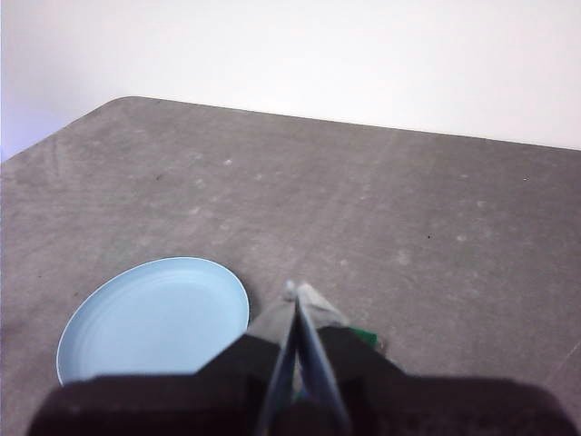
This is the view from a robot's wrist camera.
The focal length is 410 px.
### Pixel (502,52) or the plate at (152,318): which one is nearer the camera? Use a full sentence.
Of pixel (502,52) and the plate at (152,318), the camera is closer to the plate at (152,318).

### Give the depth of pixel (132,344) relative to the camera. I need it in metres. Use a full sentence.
Seen from the camera, pixel (132,344) lies at a depth of 0.446 metres.

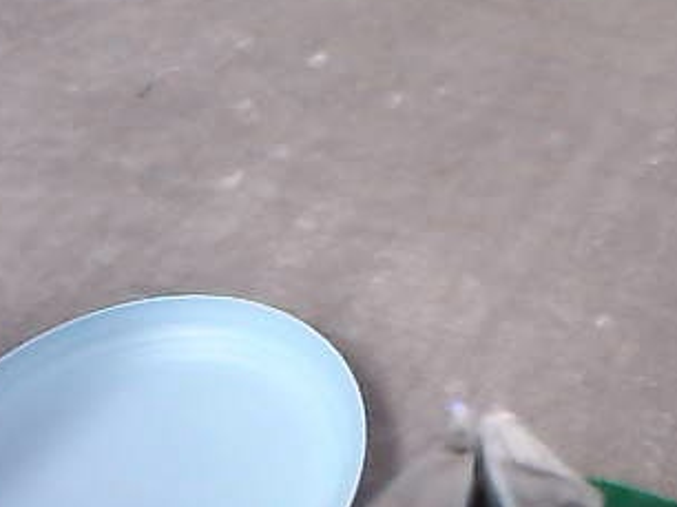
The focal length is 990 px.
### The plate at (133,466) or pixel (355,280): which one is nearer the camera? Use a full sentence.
Of the plate at (133,466) and pixel (355,280), the camera is closer to the plate at (133,466).

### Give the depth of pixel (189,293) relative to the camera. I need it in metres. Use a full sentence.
Seen from the camera, pixel (189,293) lies at a depth of 0.564 metres.

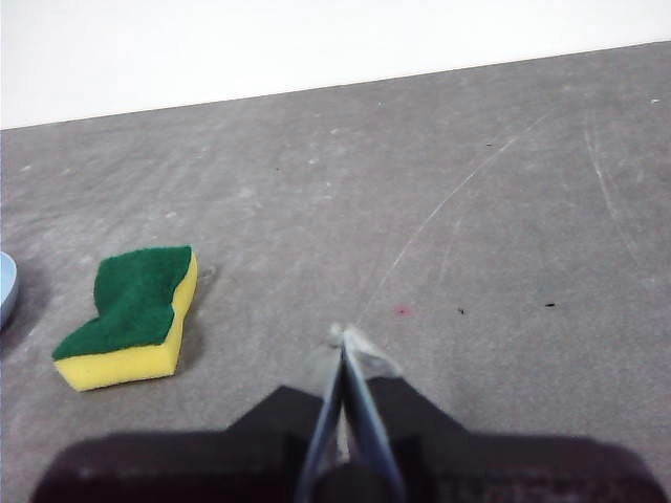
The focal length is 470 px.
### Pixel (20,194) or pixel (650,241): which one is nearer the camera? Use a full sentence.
Of pixel (20,194) and pixel (650,241), the camera is closer to pixel (650,241).

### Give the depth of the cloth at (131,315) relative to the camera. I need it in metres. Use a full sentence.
Seen from the camera, the cloth at (131,315) lies at a depth of 0.294 metres.

